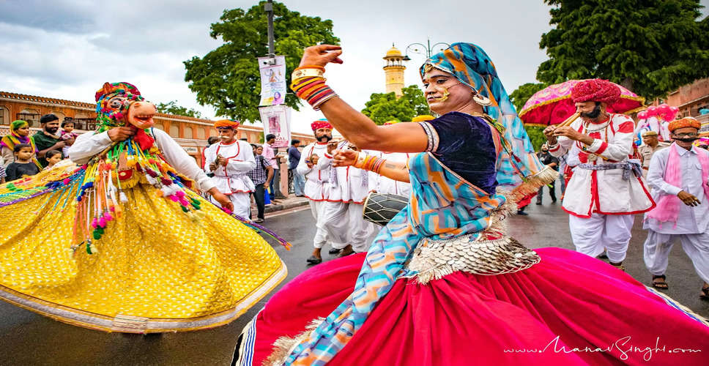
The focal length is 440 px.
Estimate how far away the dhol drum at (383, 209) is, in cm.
314.1
